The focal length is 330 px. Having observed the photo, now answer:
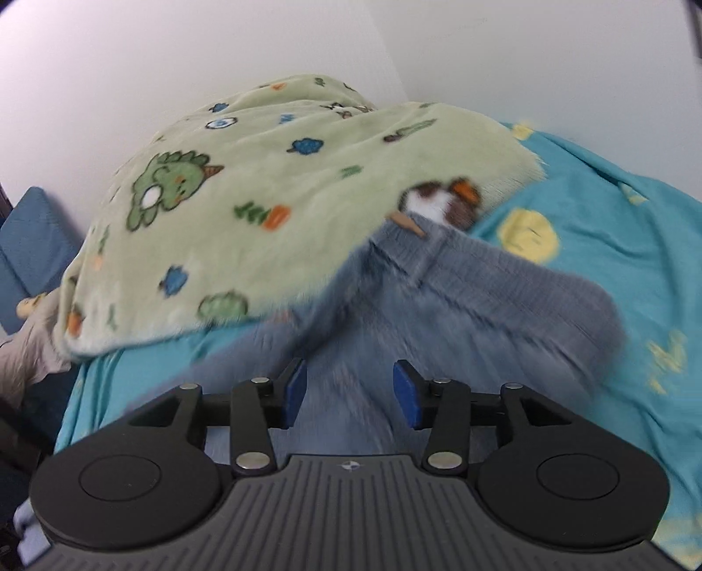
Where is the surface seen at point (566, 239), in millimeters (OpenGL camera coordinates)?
(192, 43, -248)

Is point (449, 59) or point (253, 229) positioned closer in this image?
point (253, 229)

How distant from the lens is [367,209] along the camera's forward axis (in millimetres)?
326

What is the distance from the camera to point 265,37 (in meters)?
0.72

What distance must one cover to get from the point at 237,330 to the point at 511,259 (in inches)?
11.65

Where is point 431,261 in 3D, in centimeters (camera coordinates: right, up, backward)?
(5.3, 1.7, -21.4)

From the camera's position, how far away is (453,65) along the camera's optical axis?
0.58 metres

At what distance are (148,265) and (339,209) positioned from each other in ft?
0.98

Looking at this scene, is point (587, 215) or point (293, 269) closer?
point (587, 215)

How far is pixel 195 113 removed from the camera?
718mm

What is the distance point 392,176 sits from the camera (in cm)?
33.3

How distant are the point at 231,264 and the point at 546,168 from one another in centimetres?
38.6

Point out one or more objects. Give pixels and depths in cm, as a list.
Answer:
- teal sheet [614, 245]: 21.3 cm
- green dinosaur-print blanket [263, 184]: 41.3 cm

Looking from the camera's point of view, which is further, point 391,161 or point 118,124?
point 118,124

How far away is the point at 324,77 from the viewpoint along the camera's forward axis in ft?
2.49

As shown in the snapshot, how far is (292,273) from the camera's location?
344 millimetres

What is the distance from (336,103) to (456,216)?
559mm

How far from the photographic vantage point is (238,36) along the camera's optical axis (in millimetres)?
696
